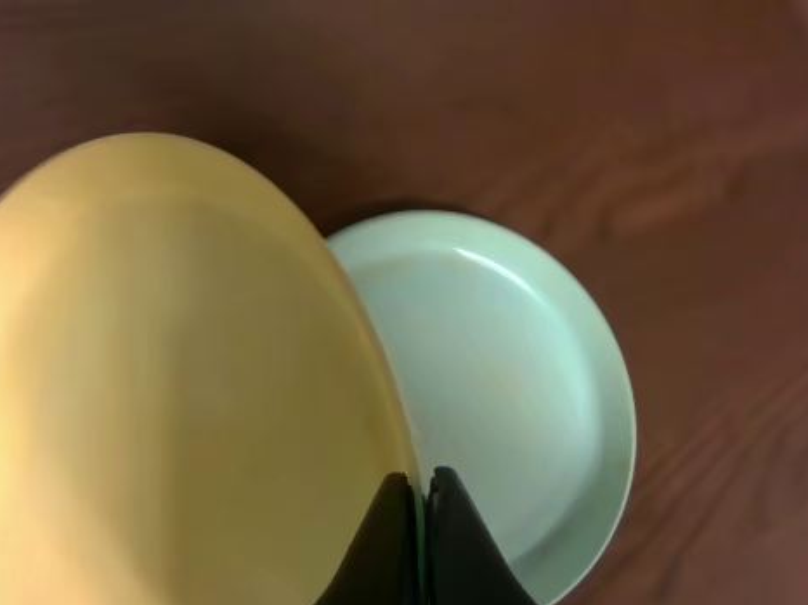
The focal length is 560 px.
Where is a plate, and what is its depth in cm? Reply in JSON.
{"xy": [498, 340], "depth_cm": 29.4}
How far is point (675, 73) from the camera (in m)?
0.412
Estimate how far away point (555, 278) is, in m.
0.307
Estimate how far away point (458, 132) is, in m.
0.336
